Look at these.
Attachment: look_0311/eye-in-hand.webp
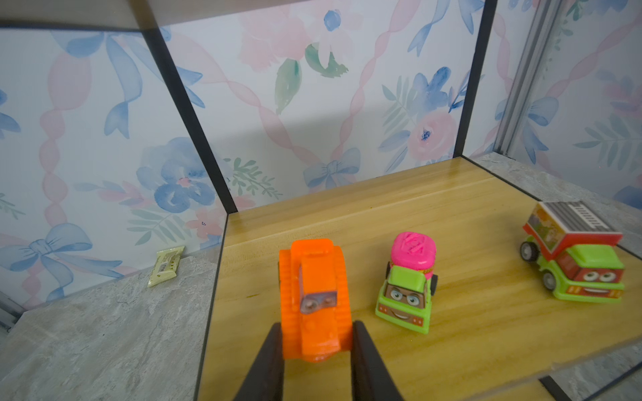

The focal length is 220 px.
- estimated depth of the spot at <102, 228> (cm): 42.3
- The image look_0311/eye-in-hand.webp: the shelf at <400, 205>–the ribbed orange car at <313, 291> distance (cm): 17.3
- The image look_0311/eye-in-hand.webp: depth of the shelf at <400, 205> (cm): 22.6
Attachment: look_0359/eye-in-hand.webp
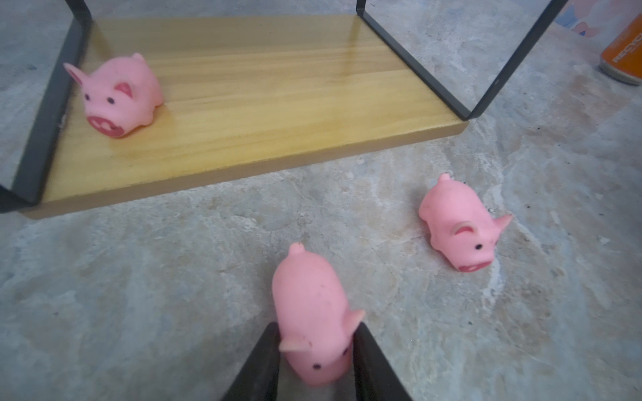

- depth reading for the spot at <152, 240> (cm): 11.8
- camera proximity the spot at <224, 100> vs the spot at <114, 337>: spot at <114, 337>
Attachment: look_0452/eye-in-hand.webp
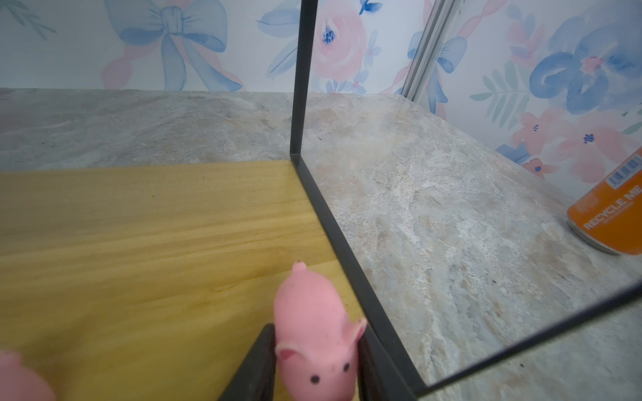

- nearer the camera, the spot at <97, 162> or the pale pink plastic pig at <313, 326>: pale pink plastic pig at <313, 326>
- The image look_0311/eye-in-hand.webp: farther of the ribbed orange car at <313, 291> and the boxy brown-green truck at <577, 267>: boxy brown-green truck
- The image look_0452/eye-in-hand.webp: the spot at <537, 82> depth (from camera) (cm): 38.5
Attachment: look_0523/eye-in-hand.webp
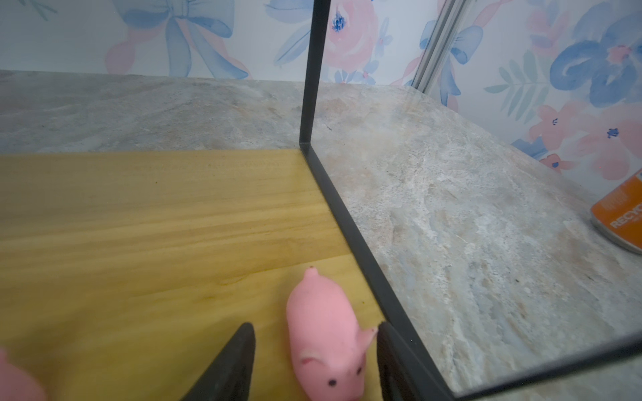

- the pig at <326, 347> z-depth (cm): 8.4
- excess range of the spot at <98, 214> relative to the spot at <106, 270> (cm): 2.1
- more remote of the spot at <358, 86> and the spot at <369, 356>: spot at <358, 86>
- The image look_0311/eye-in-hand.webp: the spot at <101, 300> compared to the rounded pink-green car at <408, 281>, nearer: rounded pink-green car at <408, 281>
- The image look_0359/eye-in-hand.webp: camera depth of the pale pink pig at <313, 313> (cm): 8.3
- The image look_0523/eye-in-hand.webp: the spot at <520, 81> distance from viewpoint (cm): 40.9
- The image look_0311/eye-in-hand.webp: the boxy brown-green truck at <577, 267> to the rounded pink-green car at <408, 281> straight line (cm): 9.4
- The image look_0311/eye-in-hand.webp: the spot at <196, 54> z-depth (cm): 34.9
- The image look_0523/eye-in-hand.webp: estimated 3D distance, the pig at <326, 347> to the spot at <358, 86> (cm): 45.7
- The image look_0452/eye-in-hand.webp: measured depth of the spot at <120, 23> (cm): 28.9
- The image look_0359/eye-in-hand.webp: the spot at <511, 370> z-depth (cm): 10.3
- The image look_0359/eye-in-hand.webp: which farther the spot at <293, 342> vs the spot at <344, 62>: spot at <344, 62>
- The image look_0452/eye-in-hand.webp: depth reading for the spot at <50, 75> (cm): 28.6
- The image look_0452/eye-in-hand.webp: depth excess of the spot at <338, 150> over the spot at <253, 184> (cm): 9.5
